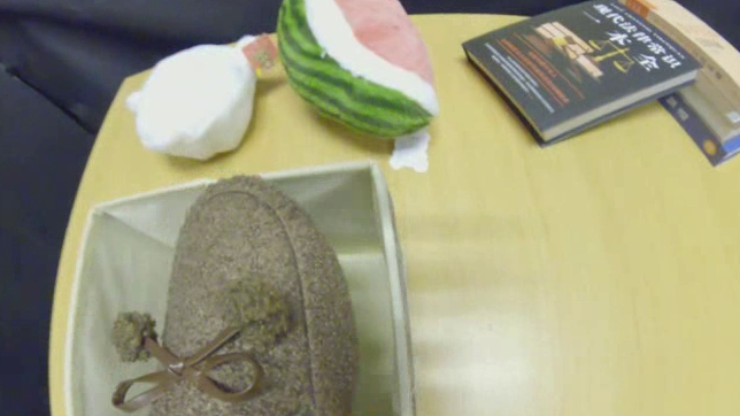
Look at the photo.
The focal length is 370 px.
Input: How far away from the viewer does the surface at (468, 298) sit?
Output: 308 millimeters
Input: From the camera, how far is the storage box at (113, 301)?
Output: 205 millimeters
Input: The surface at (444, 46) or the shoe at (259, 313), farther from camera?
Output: the surface at (444, 46)
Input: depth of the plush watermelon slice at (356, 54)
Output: 305 millimeters
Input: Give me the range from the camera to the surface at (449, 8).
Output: 602 millimeters
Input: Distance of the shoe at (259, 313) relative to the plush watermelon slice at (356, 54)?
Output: 273 millimeters
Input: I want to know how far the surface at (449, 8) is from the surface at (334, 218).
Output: 604 millimeters
